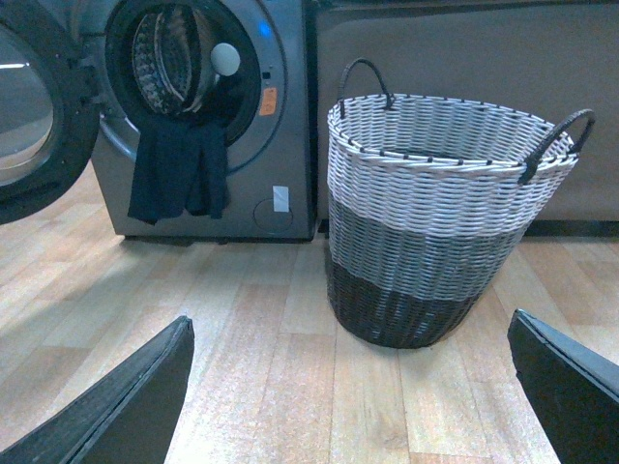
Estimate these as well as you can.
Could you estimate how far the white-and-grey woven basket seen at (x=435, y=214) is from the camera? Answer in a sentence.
Along the camera's viewing axis, the white-and-grey woven basket seen at (x=435, y=214) is 24.1 in out.
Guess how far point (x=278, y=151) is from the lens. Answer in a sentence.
The distance between the lens and point (x=278, y=151) is 37.6 in.
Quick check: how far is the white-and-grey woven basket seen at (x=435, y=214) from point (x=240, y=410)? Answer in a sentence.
The real-world distance between the white-and-grey woven basket seen at (x=435, y=214) and point (x=240, y=410) is approximately 19.0 in.
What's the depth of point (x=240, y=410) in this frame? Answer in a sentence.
The range from the camera to point (x=240, y=410) is 27.1 in.
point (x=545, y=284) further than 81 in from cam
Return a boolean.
False
